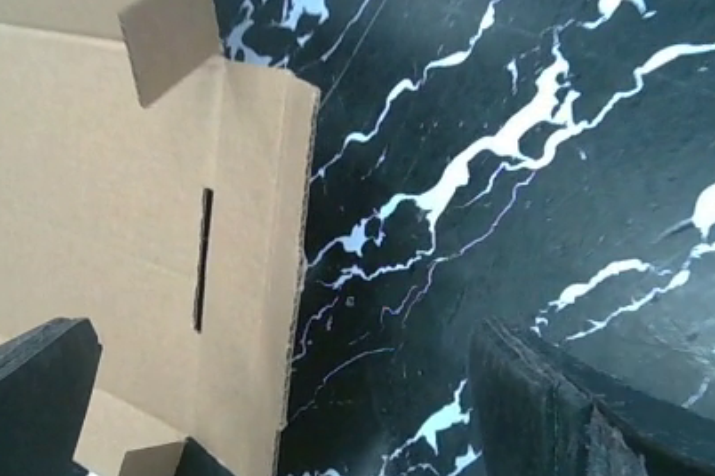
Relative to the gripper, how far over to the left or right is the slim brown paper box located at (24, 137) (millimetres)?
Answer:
Left 101 mm.
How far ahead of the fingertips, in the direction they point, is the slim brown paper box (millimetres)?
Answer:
126 mm.
